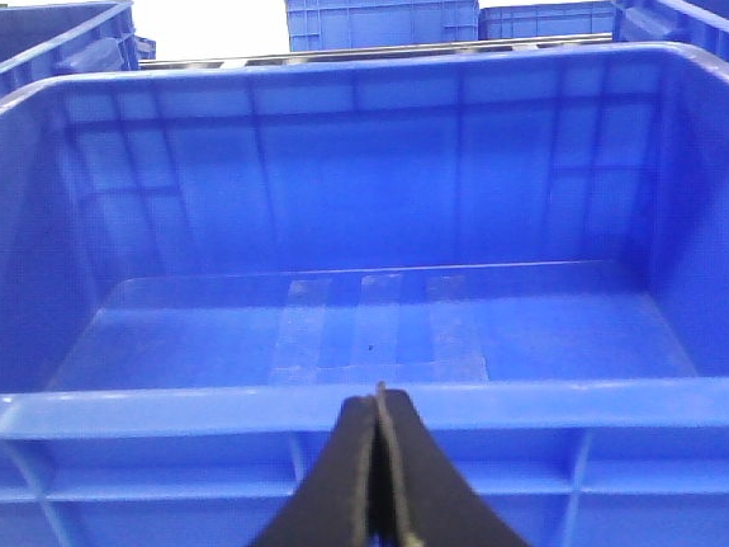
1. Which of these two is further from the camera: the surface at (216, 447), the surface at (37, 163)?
The surface at (37, 163).
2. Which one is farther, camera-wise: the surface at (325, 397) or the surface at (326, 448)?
The surface at (325, 397).
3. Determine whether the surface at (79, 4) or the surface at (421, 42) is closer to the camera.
The surface at (79, 4).
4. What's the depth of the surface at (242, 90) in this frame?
39.7 centimeters.
